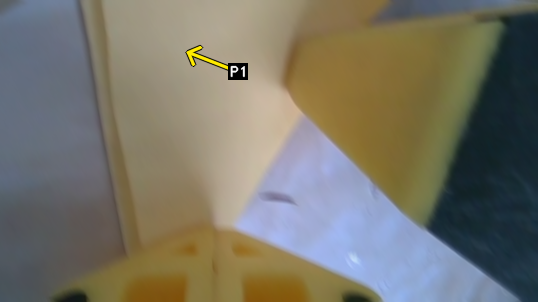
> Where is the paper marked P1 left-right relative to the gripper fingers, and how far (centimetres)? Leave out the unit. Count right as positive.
-0.6
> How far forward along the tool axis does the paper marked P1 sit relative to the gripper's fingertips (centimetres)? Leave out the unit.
0.7
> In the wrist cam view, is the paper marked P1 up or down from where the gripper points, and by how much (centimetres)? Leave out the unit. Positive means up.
4.5
